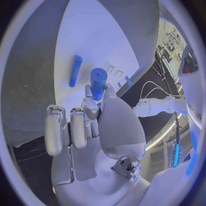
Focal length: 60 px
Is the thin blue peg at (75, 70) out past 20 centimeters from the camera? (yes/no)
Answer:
no
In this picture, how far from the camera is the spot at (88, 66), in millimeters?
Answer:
approx. 109 millimeters
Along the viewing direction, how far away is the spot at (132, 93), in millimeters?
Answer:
approx. 700 millimeters
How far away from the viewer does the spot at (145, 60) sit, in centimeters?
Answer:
approx. 25.3 centimeters
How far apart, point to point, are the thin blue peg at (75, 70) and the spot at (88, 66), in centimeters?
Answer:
approx. 3.6 centimeters
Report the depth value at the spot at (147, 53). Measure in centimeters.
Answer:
approx. 19.8 centimeters
